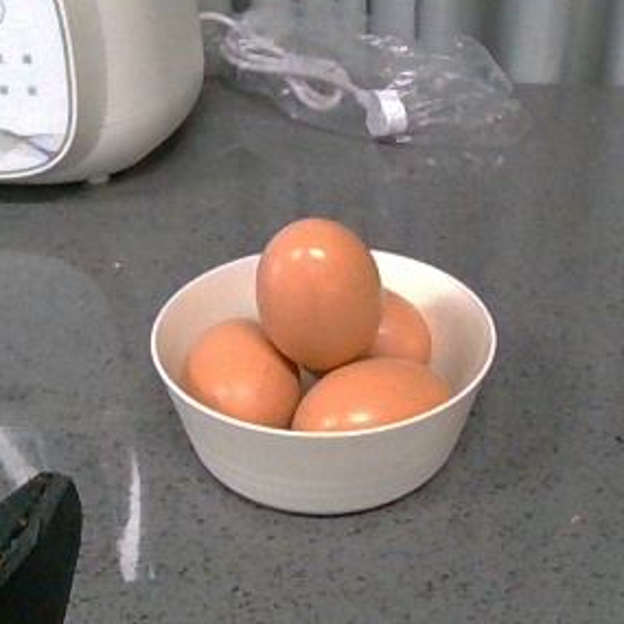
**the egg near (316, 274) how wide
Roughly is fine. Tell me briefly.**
The estimated width of the egg near (316, 274) is 4 cm.

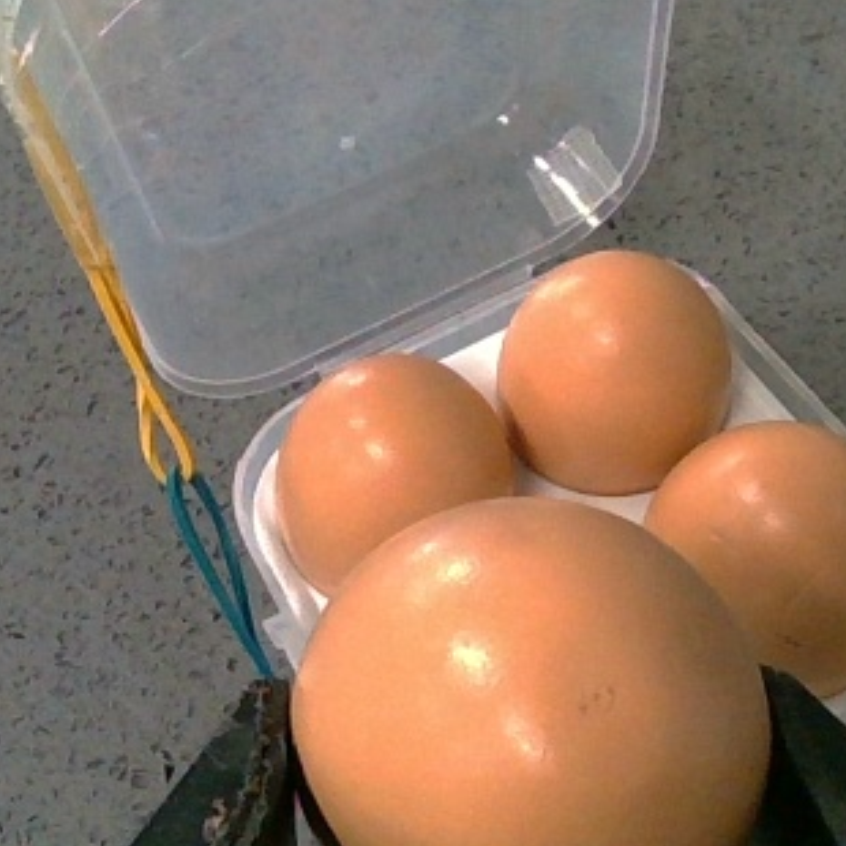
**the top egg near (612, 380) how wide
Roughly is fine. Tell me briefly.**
The estimated width of the top egg near (612, 380) is 4 cm.

